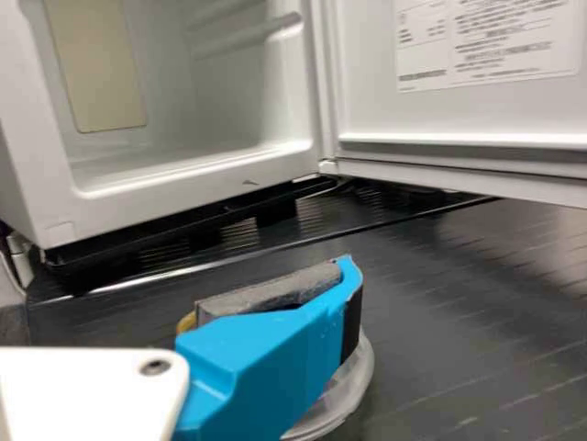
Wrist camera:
The camera depth at the surface at (374, 283) is 11.6 inches.
Of the surface at (575, 412) and the surface at (188, 56), the camera is closer to the surface at (575, 412).
The surface at (31, 135) has a depth from the camera of 12.4 inches.
From the viewpoint of this photo, the surface at (416, 141) is 14.7 inches away.
The 3D distance between the surface at (374, 283) and the surface at (31, 135) comes to 11.0 inches.
The surface at (204, 95) lies at roughly 27.4 inches from the camera.
